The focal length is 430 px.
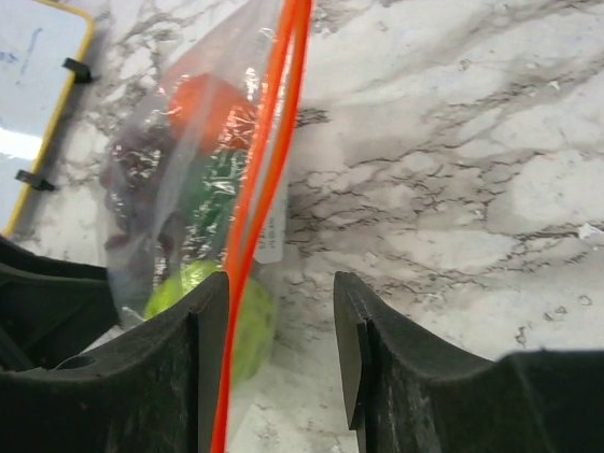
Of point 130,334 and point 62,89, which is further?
point 62,89

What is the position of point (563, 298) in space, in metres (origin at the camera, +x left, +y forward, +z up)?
(-0.138, 0.222, -0.038)

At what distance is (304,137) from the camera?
0.338 m

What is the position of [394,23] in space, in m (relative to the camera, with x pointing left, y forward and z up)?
(-0.070, 0.321, 0.155)

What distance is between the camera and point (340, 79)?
0.334m

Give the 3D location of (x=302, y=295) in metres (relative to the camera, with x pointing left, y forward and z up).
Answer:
(0.000, 0.303, -0.049)

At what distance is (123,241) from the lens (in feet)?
0.910

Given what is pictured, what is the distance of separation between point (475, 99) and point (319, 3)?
17.5 cm

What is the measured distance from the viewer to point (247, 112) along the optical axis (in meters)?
0.209

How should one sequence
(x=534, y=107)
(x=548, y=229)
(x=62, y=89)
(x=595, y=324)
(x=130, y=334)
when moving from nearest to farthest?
(x=130, y=334) < (x=595, y=324) < (x=548, y=229) < (x=534, y=107) < (x=62, y=89)

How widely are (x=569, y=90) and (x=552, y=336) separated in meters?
0.141

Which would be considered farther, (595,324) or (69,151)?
(69,151)

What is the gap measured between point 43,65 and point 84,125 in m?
0.088

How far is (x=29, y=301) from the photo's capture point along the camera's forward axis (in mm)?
255

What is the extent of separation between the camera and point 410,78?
11.90 inches

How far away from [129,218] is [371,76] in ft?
0.661

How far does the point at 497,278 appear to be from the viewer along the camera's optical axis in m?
0.240

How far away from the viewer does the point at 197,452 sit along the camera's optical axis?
0.327 feet

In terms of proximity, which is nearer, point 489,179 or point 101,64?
point 489,179

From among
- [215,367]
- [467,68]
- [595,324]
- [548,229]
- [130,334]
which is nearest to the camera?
[130,334]

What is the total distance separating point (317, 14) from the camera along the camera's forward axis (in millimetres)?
365

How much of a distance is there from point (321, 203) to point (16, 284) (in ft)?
0.664

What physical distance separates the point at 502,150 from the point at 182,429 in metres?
0.241
